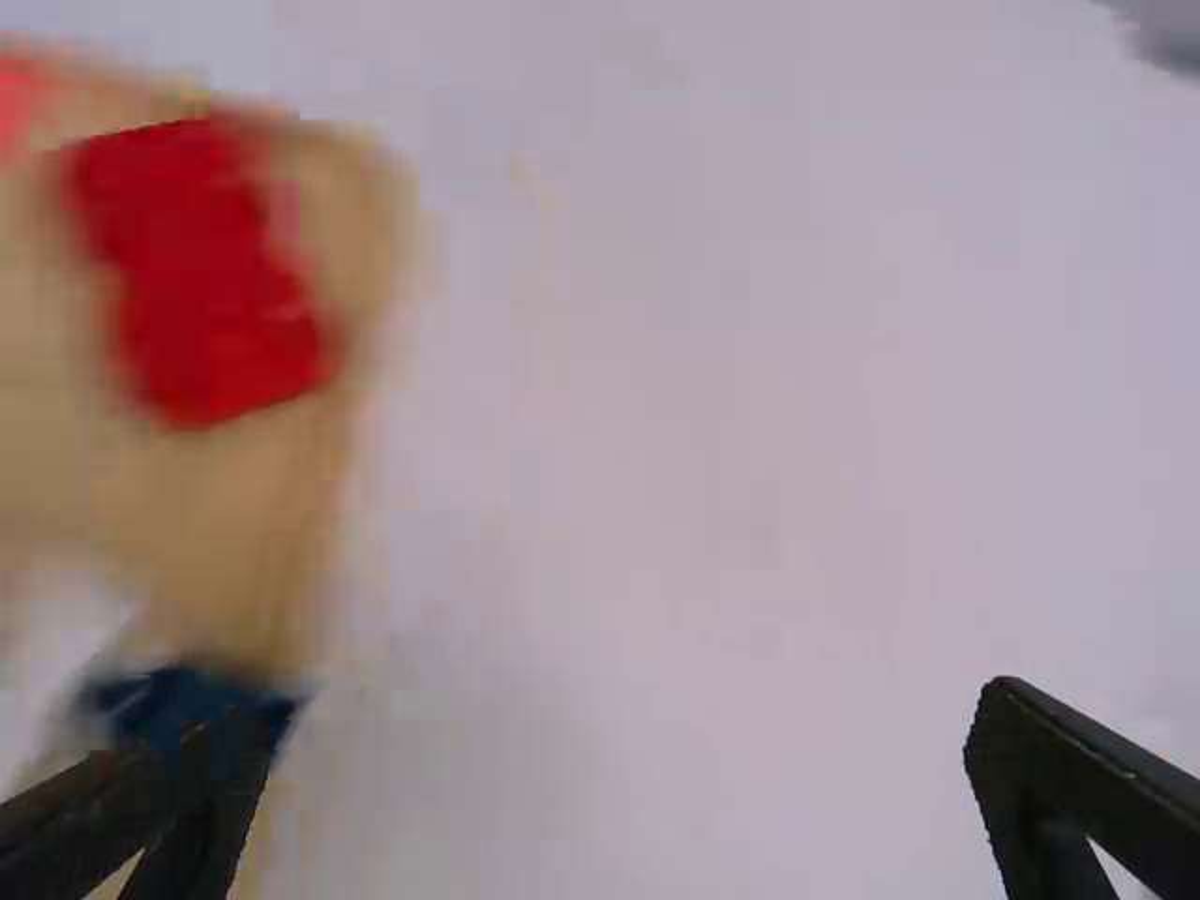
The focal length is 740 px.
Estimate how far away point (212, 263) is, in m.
0.23
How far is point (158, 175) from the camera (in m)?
0.23
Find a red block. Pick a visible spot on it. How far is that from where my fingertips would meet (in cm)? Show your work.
Where the fingertips would meet: pixel (619, 722), depth ≈ 9.5 cm
Red block: pixel (209, 282), depth ≈ 22.6 cm
Ahead = object depth − fingertip depth = 22.6 − 9.5 = 13.1 cm
Right of the fingertips ≈ -12.7 cm
Down from the fingertips ≈ -8.9 cm
Straight-line distance = √(ahead² + right² + down²) = √(13.1² + (-12.7)² + (-8.9)²) = 20.3 cm
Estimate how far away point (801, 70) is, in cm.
31.9
